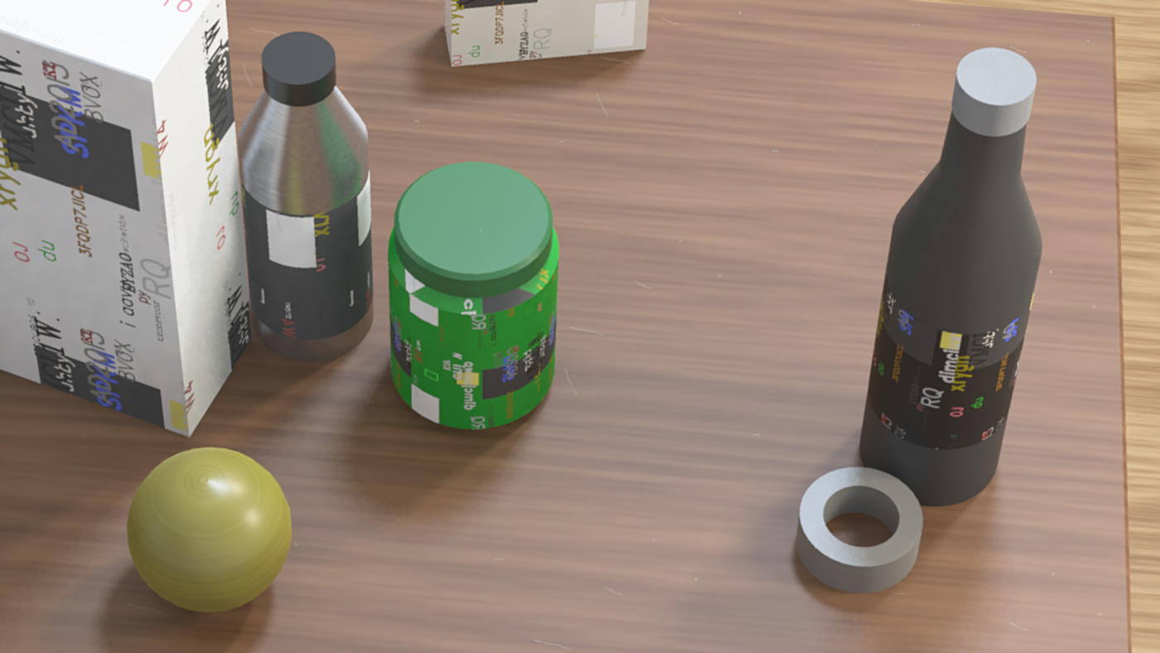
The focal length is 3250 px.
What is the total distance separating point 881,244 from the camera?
1476 millimetres

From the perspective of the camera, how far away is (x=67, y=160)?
128.3 cm

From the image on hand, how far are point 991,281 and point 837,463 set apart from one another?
0.501 feet

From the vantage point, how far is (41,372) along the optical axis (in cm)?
140.3

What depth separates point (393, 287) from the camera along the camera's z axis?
1.355 meters

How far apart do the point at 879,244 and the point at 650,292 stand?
10.9cm

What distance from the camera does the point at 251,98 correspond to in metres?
1.523

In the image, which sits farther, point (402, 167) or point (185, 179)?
point (402, 167)

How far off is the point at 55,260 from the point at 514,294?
0.189 m

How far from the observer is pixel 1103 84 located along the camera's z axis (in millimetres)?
1544

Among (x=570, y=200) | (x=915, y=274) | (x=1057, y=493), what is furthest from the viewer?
(x=570, y=200)

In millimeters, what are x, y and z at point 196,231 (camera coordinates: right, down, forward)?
(-156, -39, 1322)

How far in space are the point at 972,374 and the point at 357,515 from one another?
0.265 meters

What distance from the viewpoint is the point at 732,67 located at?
60.81 inches

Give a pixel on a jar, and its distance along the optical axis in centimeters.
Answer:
[473, 295], 133.0 centimeters

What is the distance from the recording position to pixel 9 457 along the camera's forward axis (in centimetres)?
138.5

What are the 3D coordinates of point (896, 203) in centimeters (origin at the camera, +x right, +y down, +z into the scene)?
(14.5, -5.6, 149.2)

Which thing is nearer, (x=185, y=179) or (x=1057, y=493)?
(x=185, y=179)
